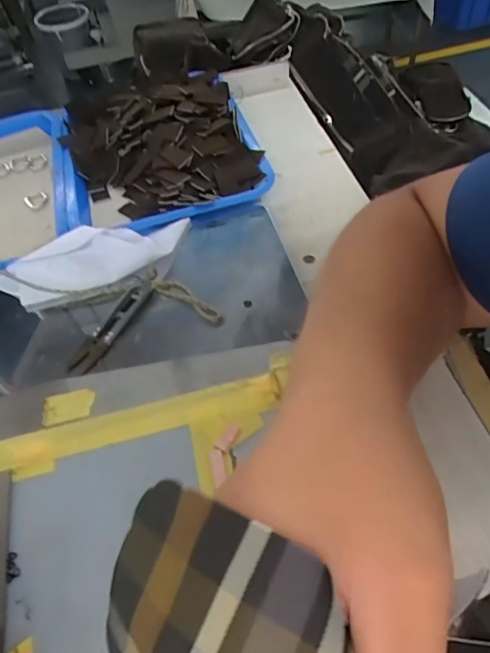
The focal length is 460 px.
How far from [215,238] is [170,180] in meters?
0.094

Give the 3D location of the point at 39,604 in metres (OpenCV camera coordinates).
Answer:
(-0.127, 0.172, 0.287)

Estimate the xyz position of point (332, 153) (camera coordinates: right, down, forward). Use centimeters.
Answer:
(10.5, -21.0, 56.1)

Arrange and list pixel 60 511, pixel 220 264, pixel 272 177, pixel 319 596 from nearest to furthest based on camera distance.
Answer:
1. pixel 319 596
2. pixel 60 511
3. pixel 220 264
4. pixel 272 177

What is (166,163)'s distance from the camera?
51.4cm

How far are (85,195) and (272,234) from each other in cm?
22.7

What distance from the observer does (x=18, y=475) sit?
335mm

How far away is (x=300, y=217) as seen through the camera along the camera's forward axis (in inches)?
19.91

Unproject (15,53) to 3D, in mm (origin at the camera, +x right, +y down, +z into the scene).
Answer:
(-1077, -1282, 2180)

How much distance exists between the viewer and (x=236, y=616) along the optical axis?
0.373ft

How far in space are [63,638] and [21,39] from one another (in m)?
2.527

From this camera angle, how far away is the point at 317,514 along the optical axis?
0.426 feet

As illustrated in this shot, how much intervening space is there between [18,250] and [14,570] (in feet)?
1.077

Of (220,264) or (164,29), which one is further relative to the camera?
(164,29)

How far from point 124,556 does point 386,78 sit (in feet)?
2.391

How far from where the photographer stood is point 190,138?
20.61 inches

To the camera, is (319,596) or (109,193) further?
(109,193)

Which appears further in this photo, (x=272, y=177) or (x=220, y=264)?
(x=272, y=177)

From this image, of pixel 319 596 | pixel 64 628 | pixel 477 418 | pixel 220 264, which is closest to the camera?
pixel 319 596

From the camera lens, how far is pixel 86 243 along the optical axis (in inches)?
17.74

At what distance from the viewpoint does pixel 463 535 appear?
31.3cm

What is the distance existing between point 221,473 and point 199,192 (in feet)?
0.974

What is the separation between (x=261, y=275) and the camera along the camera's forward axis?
433 mm
